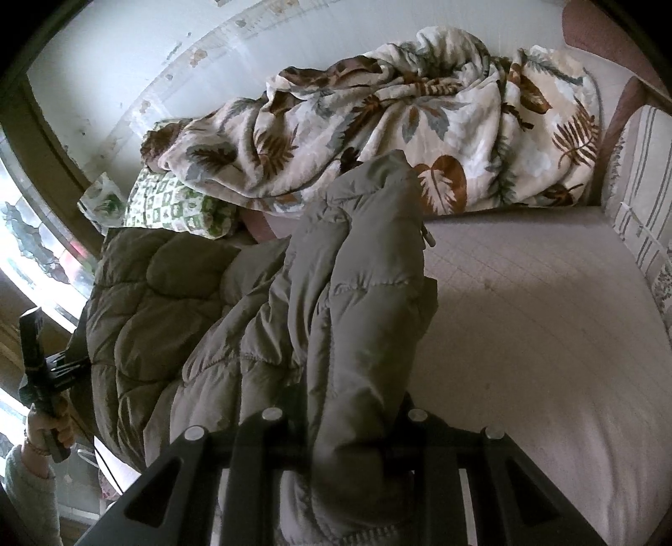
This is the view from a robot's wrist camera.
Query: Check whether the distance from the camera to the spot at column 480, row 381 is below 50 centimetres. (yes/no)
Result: Yes
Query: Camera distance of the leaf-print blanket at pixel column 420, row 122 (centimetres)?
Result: Looks like 40.4 centimetres.
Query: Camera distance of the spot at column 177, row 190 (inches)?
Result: The spot at column 177, row 190 sits about 21.1 inches away.
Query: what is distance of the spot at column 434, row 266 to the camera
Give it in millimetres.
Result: The spot at column 434, row 266 sits about 391 millimetres away.
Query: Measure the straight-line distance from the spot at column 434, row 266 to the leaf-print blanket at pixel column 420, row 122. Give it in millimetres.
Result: Estimated: 291 millimetres.
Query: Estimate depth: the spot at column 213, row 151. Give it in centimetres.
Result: Maybe 47.6 centimetres.
